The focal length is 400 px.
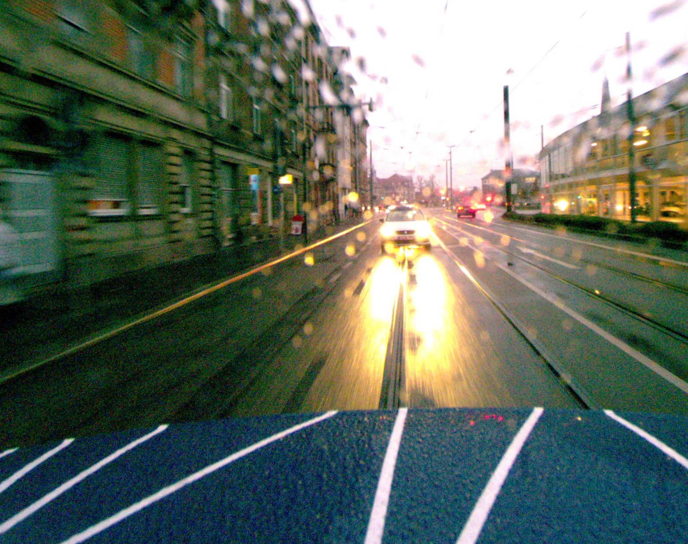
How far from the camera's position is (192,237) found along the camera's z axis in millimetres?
13703

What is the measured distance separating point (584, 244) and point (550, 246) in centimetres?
163

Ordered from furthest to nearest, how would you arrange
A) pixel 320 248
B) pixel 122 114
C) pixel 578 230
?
pixel 578 230
pixel 320 248
pixel 122 114

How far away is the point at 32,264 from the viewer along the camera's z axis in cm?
874

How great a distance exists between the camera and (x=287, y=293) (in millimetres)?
8348

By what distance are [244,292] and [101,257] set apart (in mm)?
3666

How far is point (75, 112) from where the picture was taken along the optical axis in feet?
20.9

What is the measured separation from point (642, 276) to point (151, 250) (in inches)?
475

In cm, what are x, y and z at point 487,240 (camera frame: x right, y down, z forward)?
(615, -130, 1636)

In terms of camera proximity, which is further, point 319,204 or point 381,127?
point 319,204

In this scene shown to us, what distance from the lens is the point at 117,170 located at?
34.8 feet

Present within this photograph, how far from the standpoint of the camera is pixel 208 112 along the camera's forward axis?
14030 mm

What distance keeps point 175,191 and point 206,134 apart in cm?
263

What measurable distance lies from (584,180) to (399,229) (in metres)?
21.1

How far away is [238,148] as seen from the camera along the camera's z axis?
639 inches

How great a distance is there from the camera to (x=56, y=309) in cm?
783

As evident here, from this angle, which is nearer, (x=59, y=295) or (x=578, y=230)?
(x=59, y=295)

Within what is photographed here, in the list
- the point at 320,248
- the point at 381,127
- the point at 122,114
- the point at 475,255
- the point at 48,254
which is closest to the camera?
the point at 48,254

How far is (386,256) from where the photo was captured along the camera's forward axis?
42.3ft

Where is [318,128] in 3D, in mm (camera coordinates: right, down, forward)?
(-1887, -11160, 30402)

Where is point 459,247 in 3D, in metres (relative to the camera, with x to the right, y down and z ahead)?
(4.38, -0.91, 14.59)

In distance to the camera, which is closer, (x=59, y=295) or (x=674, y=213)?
(x=59, y=295)

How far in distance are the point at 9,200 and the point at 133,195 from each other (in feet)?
9.59
